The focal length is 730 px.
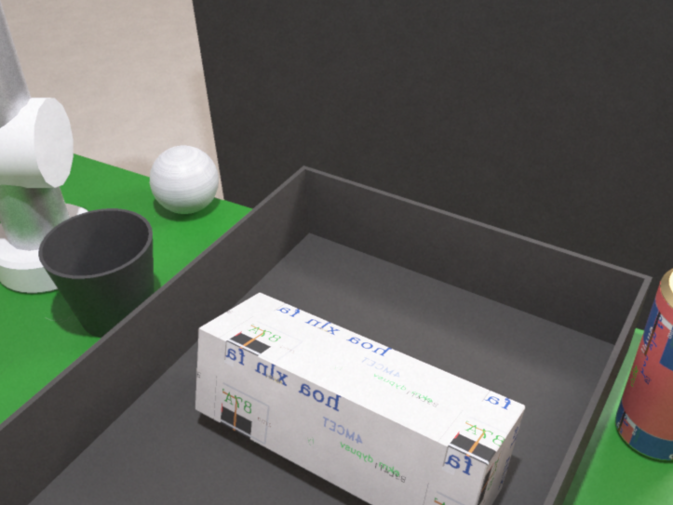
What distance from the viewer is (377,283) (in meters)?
0.631

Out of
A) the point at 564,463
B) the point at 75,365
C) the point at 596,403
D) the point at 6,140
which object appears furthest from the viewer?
the point at 6,140

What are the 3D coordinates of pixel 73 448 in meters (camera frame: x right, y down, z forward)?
(-0.180, 0.134, 0.495)

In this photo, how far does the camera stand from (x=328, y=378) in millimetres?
446

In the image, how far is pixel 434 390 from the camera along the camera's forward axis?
44.8cm

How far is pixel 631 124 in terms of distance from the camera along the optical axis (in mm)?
770

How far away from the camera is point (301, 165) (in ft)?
3.405

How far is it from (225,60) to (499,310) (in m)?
0.577

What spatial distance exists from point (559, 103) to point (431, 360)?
0.381 metres

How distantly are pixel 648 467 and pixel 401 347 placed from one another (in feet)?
0.627

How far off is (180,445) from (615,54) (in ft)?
1.852

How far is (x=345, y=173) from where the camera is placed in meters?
1.006

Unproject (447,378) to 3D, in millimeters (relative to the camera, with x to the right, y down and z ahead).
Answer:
(70, 80, 461)

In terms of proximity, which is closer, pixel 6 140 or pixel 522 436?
pixel 522 436

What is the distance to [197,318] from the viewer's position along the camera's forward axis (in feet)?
1.882

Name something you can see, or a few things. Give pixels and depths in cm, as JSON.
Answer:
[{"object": "cup", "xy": [97, 254], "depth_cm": 61.5}, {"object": "can", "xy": [666, 373], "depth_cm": 44.1}, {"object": "ball", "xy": [183, 179], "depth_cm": 67.8}, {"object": "box", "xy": [357, 413], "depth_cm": 42.9}]

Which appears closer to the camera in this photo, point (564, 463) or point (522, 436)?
point (564, 463)

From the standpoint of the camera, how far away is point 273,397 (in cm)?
46.2
